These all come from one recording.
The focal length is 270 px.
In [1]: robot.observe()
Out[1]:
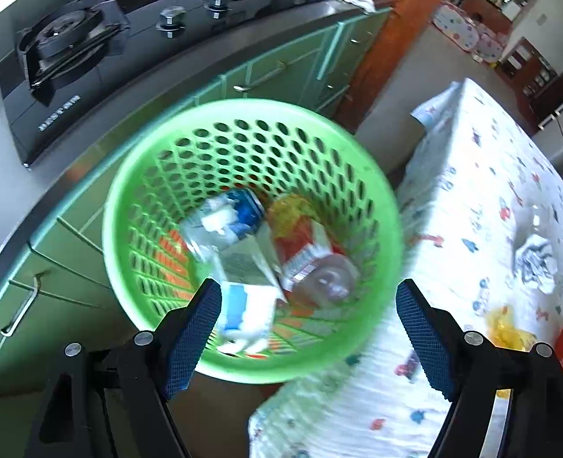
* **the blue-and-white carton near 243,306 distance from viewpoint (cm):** 21
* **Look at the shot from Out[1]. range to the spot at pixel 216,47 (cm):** 34
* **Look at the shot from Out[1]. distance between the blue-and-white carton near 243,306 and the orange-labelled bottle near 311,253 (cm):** 7
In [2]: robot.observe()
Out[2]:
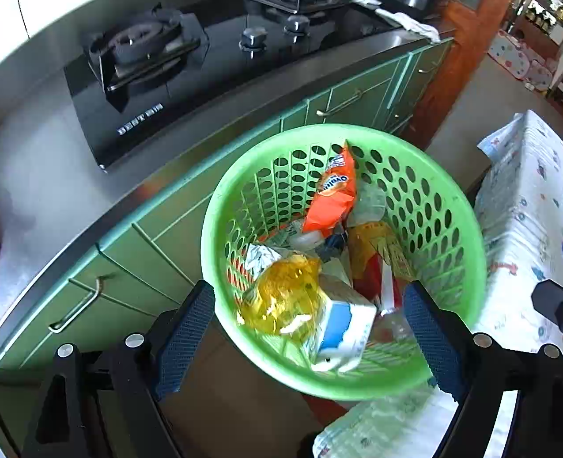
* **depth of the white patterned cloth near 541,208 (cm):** 27
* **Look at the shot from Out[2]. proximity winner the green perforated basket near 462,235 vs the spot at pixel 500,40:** green perforated basket near 462,235
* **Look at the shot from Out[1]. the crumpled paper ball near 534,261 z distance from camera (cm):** 24
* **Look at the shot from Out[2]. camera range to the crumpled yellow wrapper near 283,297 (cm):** 19
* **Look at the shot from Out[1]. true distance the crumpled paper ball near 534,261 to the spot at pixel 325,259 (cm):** 30
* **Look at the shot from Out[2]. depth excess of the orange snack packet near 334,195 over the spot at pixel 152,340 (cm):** 17
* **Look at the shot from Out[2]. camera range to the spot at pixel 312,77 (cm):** 37
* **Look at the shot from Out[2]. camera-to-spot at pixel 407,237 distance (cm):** 33
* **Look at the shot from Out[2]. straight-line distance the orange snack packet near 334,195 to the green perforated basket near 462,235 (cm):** 15
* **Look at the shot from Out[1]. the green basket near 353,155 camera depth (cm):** 27
